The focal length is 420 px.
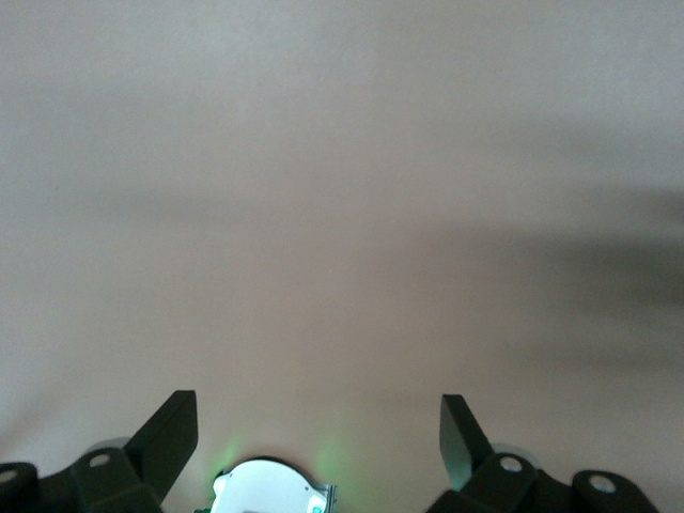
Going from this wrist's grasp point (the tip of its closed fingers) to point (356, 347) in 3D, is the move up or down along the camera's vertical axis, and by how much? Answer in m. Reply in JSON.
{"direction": "down", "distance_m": 0.051}

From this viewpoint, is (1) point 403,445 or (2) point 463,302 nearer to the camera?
(2) point 463,302

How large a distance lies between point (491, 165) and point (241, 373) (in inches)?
16.73

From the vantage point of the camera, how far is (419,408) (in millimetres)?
567

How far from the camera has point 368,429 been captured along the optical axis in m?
0.595

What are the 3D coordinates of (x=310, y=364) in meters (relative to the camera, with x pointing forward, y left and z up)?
(0.562, 0.047, -0.141)

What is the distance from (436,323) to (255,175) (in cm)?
27.7

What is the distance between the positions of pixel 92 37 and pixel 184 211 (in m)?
0.198

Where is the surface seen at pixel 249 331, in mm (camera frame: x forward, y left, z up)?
(552, 128, -94)

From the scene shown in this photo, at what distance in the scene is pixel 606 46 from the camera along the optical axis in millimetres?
370

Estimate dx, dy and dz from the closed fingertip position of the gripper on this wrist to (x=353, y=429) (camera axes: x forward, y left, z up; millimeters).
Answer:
(435, -22, -181)

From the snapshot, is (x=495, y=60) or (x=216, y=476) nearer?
(x=495, y=60)

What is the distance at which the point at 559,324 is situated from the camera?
1.598 feet

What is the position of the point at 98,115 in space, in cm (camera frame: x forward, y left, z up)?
(46.1, 27.7, 16.3)

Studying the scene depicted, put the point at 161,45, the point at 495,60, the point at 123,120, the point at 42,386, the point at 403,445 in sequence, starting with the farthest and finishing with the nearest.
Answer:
the point at 42,386 > the point at 403,445 > the point at 123,120 > the point at 161,45 > the point at 495,60

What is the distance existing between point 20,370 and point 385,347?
0.574 metres

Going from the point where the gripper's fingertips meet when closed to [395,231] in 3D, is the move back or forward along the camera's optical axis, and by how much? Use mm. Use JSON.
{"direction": "forward", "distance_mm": 304}

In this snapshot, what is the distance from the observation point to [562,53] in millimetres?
377

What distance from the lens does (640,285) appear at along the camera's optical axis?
45.5cm

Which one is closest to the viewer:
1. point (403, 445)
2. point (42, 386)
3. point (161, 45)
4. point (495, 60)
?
point (495, 60)

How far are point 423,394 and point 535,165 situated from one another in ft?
1.055

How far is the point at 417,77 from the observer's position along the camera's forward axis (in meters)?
0.401

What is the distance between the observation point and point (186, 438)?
142 millimetres

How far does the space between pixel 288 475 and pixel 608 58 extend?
0.672 meters

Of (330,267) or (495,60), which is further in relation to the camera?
(330,267)

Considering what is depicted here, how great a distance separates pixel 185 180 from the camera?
18.81 inches

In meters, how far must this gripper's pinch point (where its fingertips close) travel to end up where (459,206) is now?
0.335
